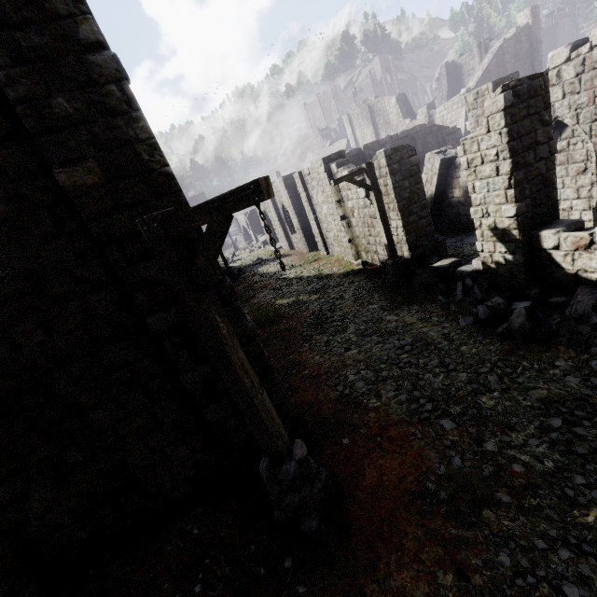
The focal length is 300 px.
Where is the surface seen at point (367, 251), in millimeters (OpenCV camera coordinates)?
(3663, -2483, 15734)

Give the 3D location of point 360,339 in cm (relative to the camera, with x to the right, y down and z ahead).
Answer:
(190, 124, 914)

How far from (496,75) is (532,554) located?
39.1 metres

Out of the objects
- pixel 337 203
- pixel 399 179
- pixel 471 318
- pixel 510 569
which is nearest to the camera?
pixel 510 569

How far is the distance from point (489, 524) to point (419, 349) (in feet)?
13.6

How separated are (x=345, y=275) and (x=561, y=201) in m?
8.94

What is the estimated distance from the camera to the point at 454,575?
3.44m

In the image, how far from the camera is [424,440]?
518 cm

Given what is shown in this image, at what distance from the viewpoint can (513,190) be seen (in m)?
6.88

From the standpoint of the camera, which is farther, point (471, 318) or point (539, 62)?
point (539, 62)

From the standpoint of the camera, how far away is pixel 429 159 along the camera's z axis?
15414mm

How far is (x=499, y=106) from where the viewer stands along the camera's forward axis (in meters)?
6.35

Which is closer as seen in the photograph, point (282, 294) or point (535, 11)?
point (282, 294)

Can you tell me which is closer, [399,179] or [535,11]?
[399,179]

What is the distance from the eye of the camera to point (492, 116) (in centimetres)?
659

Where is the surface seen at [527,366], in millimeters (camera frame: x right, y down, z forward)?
(4576, 1351, 5965)

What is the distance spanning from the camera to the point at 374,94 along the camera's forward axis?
6147cm

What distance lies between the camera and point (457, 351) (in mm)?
7109

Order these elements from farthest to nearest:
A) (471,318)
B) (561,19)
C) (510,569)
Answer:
1. (561,19)
2. (471,318)
3. (510,569)

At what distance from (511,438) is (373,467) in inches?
86.8

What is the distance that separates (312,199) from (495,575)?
770 inches

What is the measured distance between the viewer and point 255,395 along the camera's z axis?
3.85m

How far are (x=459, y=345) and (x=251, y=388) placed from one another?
570cm
